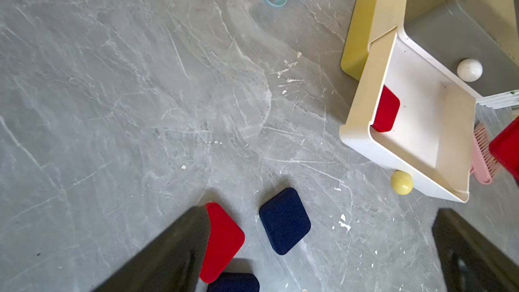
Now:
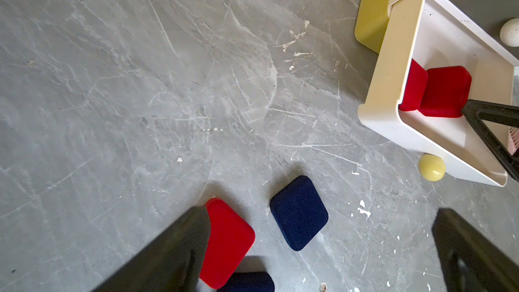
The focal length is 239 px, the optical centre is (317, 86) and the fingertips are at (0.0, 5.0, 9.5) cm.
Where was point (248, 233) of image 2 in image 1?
[239, 235]
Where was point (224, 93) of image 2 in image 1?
[225, 111]
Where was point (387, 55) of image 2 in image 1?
[364, 84]
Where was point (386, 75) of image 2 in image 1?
[362, 100]
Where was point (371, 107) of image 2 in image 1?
[348, 127]
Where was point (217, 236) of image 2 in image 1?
[212, 235]
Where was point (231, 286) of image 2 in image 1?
[221, 282]
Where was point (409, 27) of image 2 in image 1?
[382, 62]
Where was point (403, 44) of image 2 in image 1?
[377, 76]
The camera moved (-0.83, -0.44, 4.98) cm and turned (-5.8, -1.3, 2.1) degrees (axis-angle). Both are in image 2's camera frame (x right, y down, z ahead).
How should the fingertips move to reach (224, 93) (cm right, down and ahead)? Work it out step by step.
In image 1: (225, 111)
Lens distortion: small
Corrected for the turn = (225, 111) rotated by (5.8, 1.3, -2.1) degrees = (232, 90)
Shift in x = 232 - 224 = 8 px, too small to triangulate
Depth ≈ 27.1 cm
Right of the camera = (x - centre x) × depth / focal length = (224 - 317) × 27.1 / 239 = -10.5 cm
Down from the camera = (y - centre y) × depth / focal length = (93 - 86) × 27.1 / 239 = 0.8 cm
Offset = (right, down, depth) - fingertips = (-10.5, 0.8, 27.1) - (0.0, 5.0, 9.5) = (-10.5, -4.2, 17.6) cm
Is that point where the fingertips would close? no
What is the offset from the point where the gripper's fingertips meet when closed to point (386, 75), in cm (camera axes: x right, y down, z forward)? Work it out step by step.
In image 1: (362, 100)
Lens distortion: small
Corrected for the turn = (362, 100) rotated by (5.8, 1.3, -2.1) degrees = (368, 74)
Shift in x = 368 - 386 = -18 px
Pixels from centre = 368 - 317 = 51 px
Depth = (focal length × move right - pixels from centre × move ahead) / shift = (239 × (-0.83) - 51 × 4.98) / (-18) = (-198.37 - 253.98) / (-18) = -452.35 / (-18) = 25.1 cm
Right of the camera = (x - centre x) × depth / focal length = (386 - 317) × 25.1 / 239 = 7.2 cm
Down from the camera = (y - centre y) × depth / focal length = (75 - 86) × 25.1 / 239 = -1.2 cm
Offset = (right, down, depth) - fingertips = (7.2, -1.2, 25.1) - (0.0, 5.0, 9.5) = (7.2, -6.2, 15.6) cm
Is that point where the fingertips would close? no
